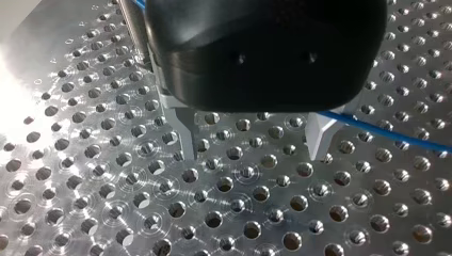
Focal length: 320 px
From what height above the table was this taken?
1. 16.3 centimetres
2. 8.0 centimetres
1
